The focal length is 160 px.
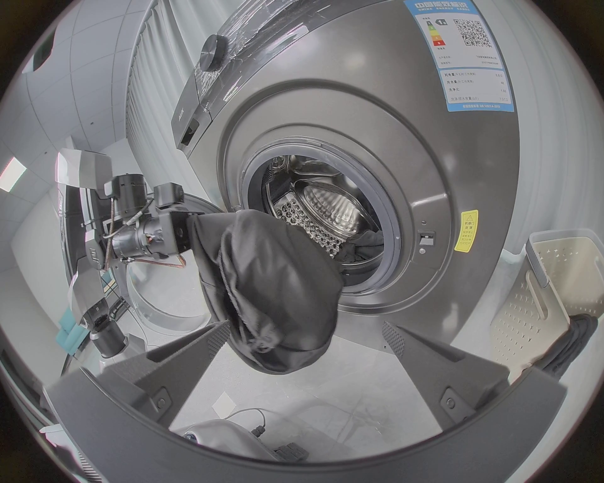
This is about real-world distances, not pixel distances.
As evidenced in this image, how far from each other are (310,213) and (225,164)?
0.396m

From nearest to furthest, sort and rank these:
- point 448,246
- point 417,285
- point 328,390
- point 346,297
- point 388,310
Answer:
point 448,246, point 417,285, point 388,310, point 346,297, point 328,390

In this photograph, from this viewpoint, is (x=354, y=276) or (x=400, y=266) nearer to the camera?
(x=400, y=266)

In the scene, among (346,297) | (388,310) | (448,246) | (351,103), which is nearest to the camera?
(351,103)

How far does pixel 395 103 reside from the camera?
4.14 inches

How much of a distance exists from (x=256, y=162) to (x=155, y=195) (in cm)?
15.9

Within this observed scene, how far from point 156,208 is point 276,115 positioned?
202 millimetres

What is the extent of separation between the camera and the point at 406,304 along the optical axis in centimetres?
25.5

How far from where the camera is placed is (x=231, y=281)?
0.162 metres

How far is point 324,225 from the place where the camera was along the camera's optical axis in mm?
636

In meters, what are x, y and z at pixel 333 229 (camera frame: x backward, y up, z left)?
(-0.628, 0.046, -0.121)

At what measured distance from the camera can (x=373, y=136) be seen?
14.1cm

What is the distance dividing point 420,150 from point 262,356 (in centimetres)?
28.8

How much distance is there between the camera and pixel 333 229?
628 millimetres

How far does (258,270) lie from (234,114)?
232 mm

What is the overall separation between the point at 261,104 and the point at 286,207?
1.487 feet

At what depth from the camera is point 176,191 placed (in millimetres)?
181

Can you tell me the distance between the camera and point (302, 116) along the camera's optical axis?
0.166m

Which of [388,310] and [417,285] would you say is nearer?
[417,285]

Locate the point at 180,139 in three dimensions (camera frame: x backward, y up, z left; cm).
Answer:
(-29.5, 24.4, 29.1)

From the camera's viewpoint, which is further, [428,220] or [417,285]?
[417,285]

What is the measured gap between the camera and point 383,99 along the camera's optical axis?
4.27 inches

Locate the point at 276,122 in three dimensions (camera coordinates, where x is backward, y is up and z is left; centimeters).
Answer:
(-18.8, 15.8, 3.4)
